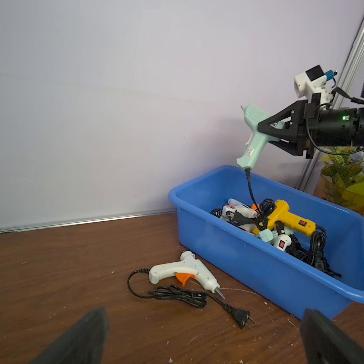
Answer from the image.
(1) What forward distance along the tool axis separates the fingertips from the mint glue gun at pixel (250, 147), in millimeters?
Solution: approx. 338 mm
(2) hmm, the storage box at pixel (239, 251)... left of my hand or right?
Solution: right
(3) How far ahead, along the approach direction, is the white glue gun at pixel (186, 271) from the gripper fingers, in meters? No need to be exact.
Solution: approx. 0.24 m
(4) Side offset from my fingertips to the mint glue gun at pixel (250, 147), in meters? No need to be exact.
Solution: 0.10 m to the right
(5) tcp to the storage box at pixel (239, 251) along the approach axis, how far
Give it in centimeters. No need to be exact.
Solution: approx. 24 cm
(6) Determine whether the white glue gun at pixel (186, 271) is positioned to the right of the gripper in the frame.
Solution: no
